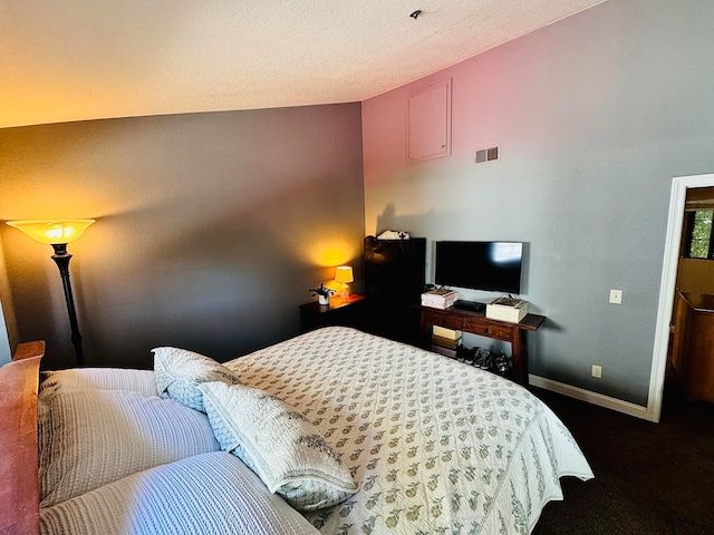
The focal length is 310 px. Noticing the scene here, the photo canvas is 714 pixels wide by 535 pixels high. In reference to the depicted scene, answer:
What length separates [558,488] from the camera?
4.54ft

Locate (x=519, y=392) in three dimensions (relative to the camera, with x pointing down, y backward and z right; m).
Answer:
(0.62, -1.51, 0.80)

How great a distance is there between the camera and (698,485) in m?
1.73

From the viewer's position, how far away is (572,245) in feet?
8.13

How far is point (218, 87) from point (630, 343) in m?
3.52

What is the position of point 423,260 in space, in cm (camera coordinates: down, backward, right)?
(-8, -348, 76)

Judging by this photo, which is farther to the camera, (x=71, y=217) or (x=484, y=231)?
(x=484, y=231)

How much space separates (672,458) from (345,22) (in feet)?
11.0

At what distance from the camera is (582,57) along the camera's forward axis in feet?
7.50

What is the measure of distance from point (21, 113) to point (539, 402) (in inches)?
120

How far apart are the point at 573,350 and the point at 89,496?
3.08 metres

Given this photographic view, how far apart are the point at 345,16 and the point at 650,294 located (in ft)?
9.04

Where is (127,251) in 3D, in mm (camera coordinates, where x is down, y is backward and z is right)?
(-121, -2283, -1714)

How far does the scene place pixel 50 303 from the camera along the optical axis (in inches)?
79.6

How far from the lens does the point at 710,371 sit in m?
2.37

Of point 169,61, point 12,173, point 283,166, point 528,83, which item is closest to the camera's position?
point 169,61

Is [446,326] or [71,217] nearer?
[71,217]

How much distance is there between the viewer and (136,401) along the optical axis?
1206 millimetres

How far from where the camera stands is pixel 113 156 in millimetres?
2174

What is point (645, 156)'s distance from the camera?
6.97 feet

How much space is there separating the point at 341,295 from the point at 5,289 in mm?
2690

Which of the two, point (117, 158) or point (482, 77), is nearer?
point (117, 158)

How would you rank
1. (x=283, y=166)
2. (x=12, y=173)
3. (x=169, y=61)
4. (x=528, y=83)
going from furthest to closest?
1. (x=283, y=166)
2. (x=528, y=83)
3. (x=12, y=173)
4. (x=169, y=61)
